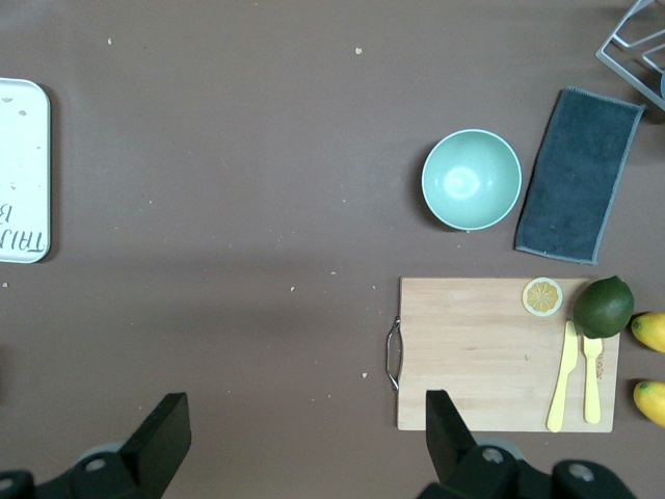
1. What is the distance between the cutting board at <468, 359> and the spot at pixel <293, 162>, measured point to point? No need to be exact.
0.39 meters.
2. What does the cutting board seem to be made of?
It seems to be made of light-coloured wood.
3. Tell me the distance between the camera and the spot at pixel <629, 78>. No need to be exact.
0.57 meters.
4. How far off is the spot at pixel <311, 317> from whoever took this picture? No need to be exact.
0.61 meters.
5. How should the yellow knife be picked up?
Grip it by its handle and keep clear of the blade.
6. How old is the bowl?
Can't tell from the photo.
